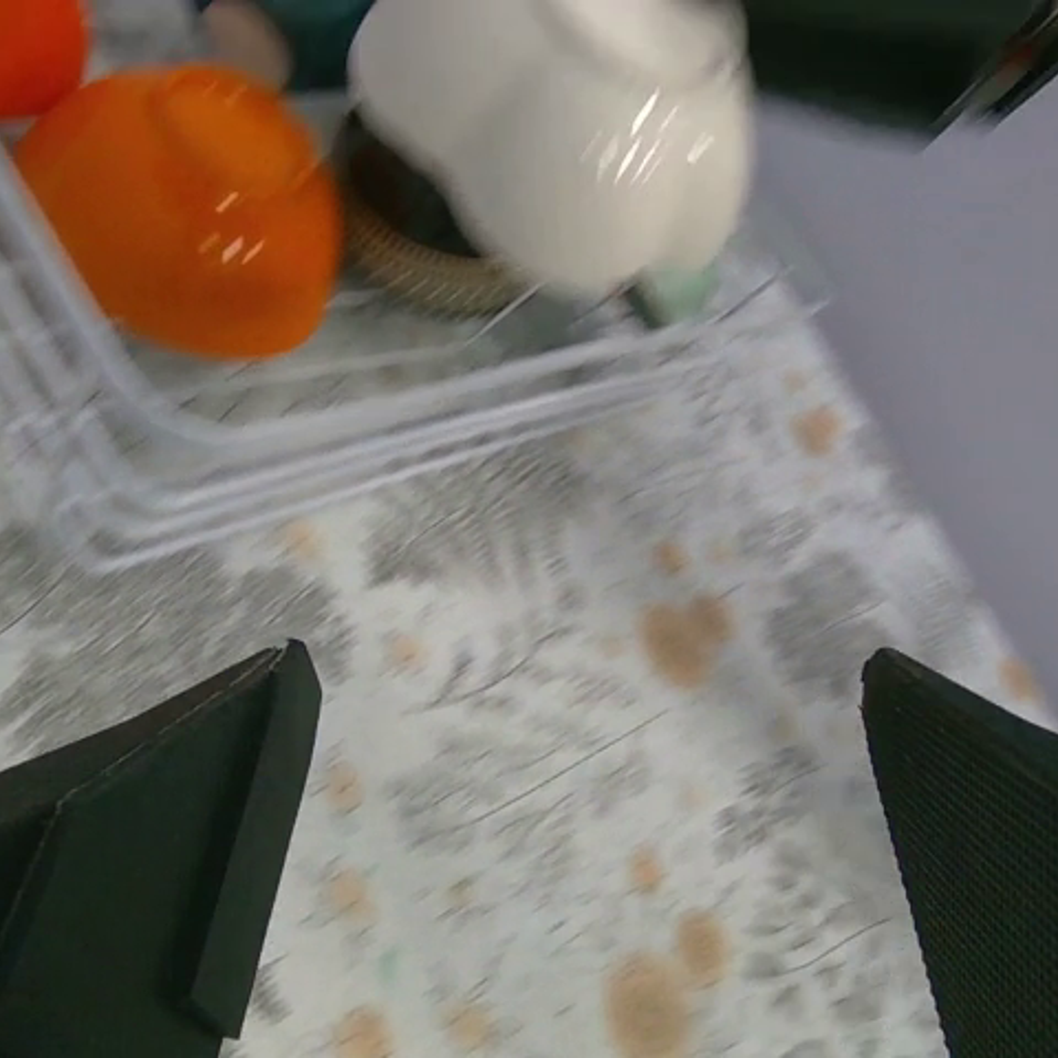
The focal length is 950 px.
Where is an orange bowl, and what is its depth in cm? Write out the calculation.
Pixel: (173, 166)
Opposite edges: (83, 277), (314, 143)
Apparent span = sqrt((314 - 83)^2 + (277 - 143)^2) = 267 px
Actual span: about 9.5 cm
Distance from the camera = focal length * actual span / apparent span = 950 * 9.5 / 267 = 33.8 cm
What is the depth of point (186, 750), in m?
0.10
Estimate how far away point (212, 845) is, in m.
0.11
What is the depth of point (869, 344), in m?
0.83
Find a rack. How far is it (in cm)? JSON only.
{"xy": [120, 441], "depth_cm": 33.0}
